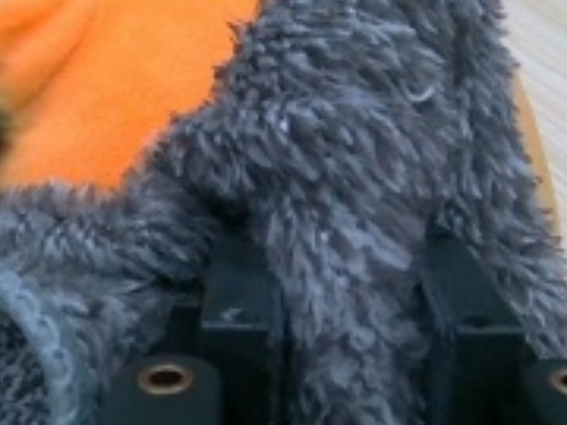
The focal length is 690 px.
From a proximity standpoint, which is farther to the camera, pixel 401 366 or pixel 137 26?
pixel 137 26

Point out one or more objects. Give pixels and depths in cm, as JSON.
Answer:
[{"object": "grey cloth", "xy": [354, 143], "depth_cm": 8.4}, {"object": "orange toy", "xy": [118, 48], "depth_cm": 10.8}]

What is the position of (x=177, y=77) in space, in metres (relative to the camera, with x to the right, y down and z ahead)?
(-0.017, -0.021, 0.107)

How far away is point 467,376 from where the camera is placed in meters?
0.072

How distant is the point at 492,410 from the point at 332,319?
2.0cm

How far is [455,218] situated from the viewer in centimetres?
9.5

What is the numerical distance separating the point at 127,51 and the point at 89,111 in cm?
1.2

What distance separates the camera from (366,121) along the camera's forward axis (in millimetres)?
85

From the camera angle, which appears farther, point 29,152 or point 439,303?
point 29,152

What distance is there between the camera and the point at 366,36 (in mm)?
87

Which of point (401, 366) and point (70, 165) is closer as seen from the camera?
point (401, 366)

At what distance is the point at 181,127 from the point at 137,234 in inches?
0.62

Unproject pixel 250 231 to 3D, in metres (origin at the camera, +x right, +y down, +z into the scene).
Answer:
(-0.004, 0.002, 0.090)

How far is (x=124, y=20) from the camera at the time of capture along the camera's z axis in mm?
110

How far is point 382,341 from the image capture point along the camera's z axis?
0.080 meters

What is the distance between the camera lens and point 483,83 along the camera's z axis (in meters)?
0.094

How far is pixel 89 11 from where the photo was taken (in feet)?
0.359

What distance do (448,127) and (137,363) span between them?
1.97 inches
